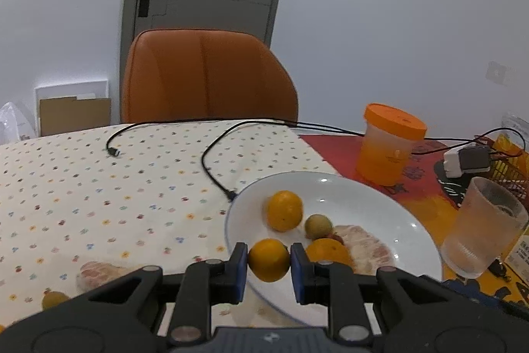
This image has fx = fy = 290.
Q1. If the camera turned toward the white plate seen at <351, 203> and badly overshot, from which edge of the view would the white plate seen at <351, 203> leave, right or left?
A1. Left

Q2. If you stood beside the camera facing the same way as the lens, which side is the white plate seen at <351, 203> on, left or right?
A2. Right

